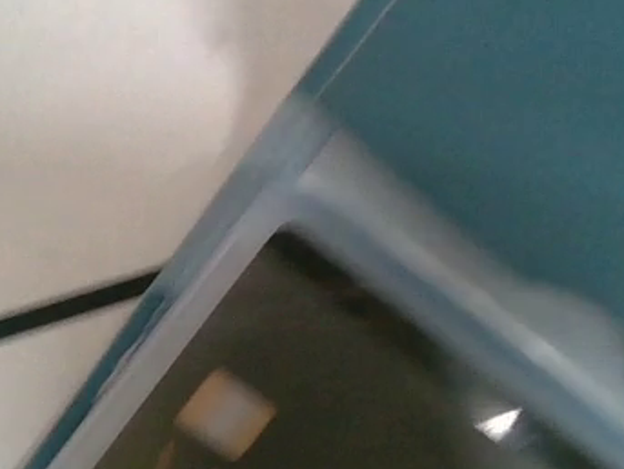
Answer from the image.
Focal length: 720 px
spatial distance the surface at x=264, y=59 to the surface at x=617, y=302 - 2.8 in
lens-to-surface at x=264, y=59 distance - 4.5 in
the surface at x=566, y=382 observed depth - 4.7 in
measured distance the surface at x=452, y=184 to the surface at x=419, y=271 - 0.6 in
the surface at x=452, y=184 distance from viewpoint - 4.5 in
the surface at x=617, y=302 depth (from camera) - 4.7 in
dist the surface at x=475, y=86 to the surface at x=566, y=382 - 2.1 in
